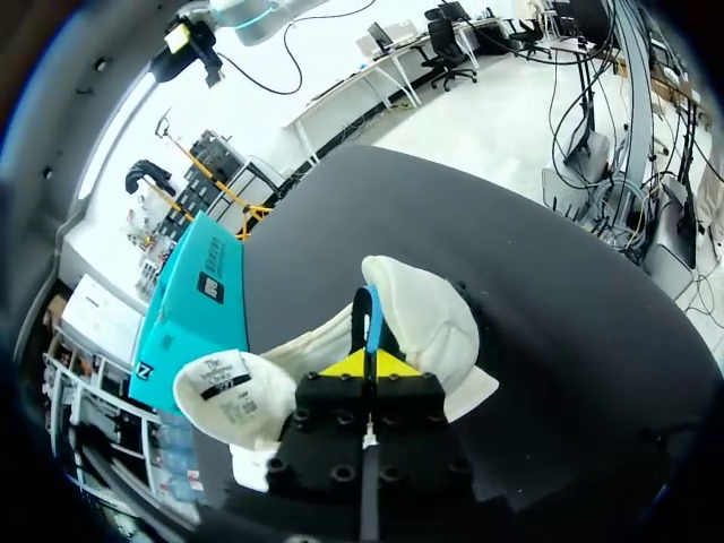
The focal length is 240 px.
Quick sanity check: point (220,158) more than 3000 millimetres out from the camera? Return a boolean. false
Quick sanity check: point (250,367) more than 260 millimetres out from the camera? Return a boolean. false
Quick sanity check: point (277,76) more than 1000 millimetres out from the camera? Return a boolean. true
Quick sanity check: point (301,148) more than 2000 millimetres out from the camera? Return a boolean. true
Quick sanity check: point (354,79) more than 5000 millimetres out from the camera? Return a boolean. false
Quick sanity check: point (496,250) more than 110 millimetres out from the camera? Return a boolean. true
